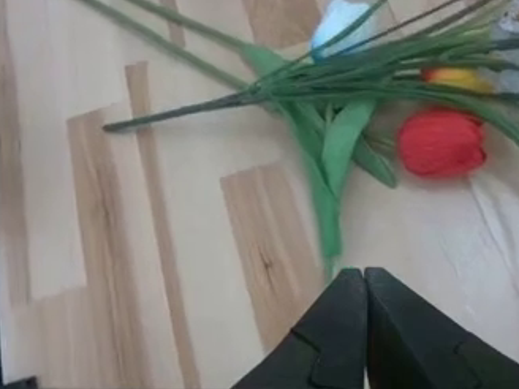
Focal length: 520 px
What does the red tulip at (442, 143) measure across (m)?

about 0.044 meters

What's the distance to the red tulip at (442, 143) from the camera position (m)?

about 0.265 meters

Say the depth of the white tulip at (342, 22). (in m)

about 0.288 meters

